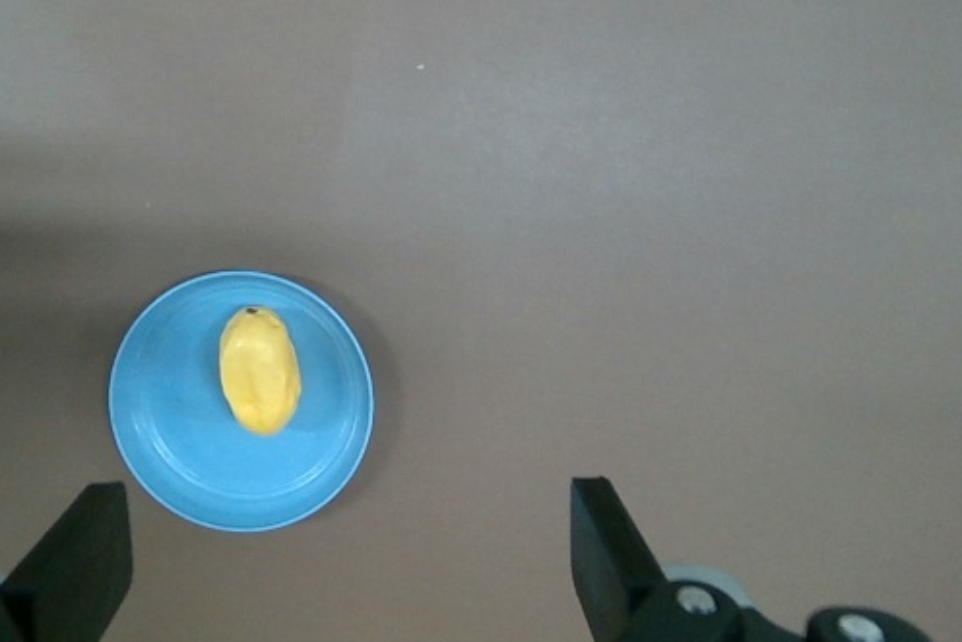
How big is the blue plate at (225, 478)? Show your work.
True size ≈ 19.6 cm
Edge pixels: (111, 401), (373, 401)
Apparent size = 373 − 111 = 262 px
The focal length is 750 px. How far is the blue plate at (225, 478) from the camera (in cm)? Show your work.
Depth = focal length × true size / apparent size = 750 × 19.6 / 262 = 56.1 cm
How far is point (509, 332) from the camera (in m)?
0.57
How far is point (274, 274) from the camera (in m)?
0.57
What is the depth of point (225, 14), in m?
0.56
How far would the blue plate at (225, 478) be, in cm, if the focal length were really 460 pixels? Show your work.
Depth = focal length × true size / apparent size = 460 × 19.6 / 262 = 34.4 cm
